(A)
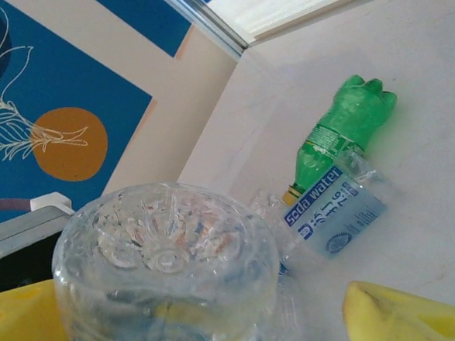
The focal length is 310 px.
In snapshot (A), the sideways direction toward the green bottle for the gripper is right.
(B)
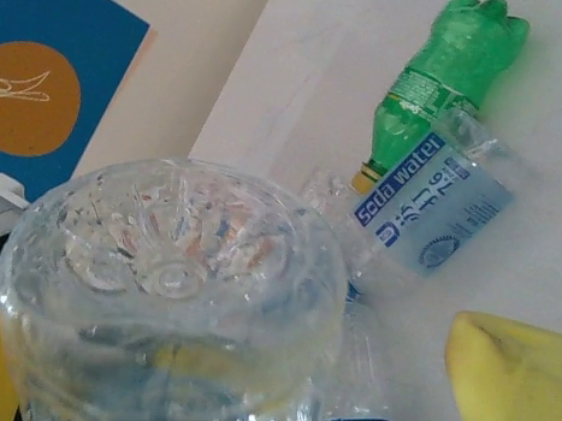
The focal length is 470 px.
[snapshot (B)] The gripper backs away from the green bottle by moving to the left.
